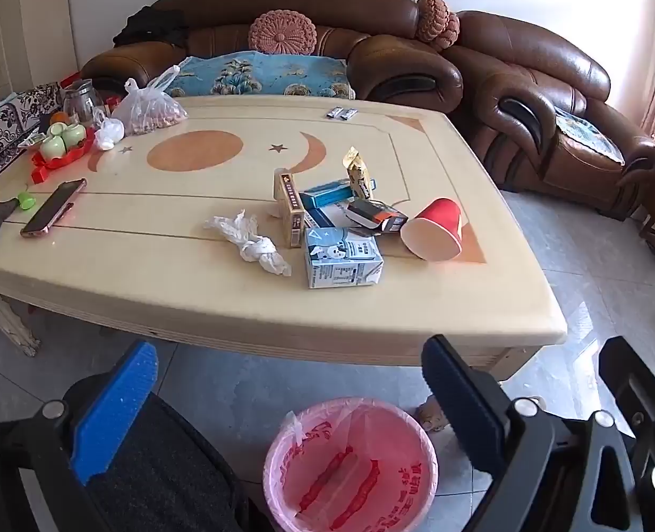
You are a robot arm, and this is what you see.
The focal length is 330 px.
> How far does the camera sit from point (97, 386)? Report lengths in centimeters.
about 7.3 cm
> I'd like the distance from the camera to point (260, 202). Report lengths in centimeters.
about 49.5 cm
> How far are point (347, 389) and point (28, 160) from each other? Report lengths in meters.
about 1.086 m
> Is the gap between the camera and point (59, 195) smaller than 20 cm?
no
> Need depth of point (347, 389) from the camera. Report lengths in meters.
about 0.774 m
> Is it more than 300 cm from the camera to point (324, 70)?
no
